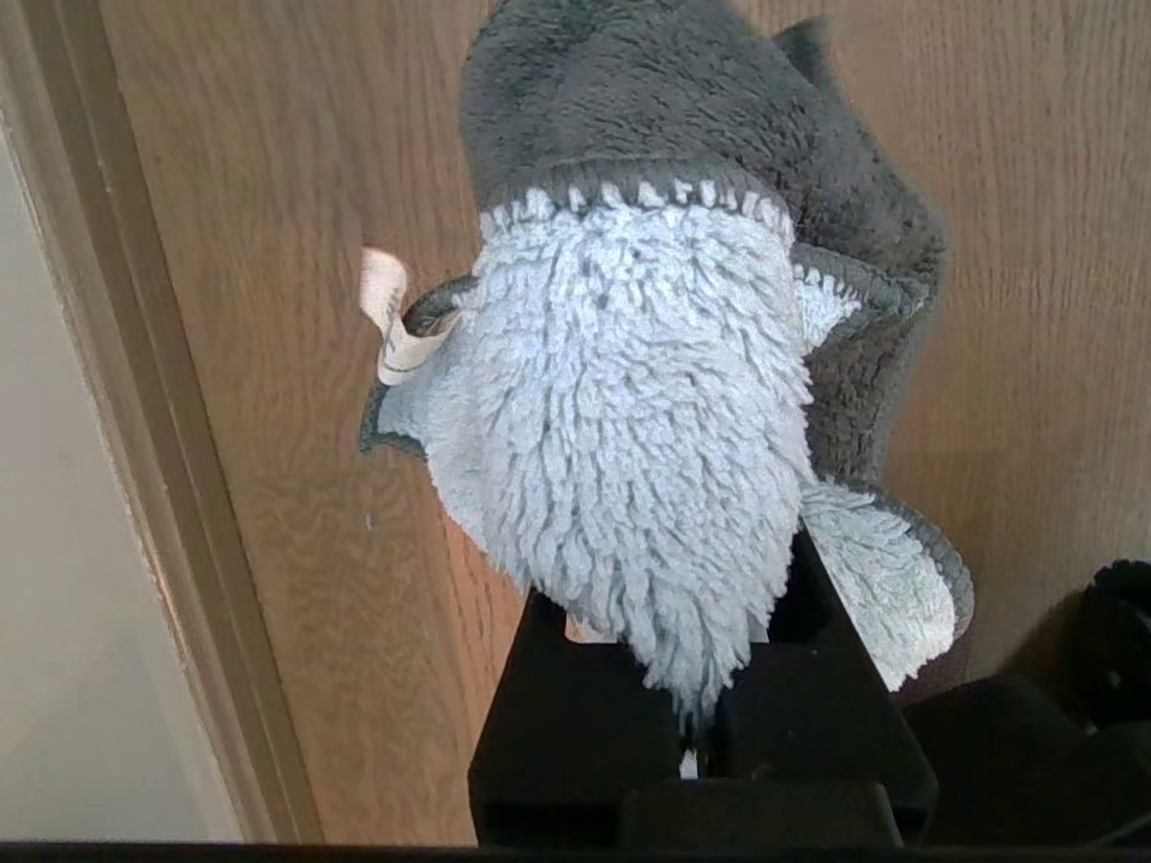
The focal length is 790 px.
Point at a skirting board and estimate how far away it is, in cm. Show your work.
Location: (147, 480)
Edges: (104, 432), (203, 399)
Size in the image = sqrt((203 - 104)^2 + (432 - 399)^2) = 104 px
Actual size ≈ 5.8 cm
Distance = focal length * actual size / size in the image = 790 * 5.8 / 104 = 44.1 cm
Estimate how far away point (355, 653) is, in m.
0.56
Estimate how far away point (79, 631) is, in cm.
40.0
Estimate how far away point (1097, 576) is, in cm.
50.2
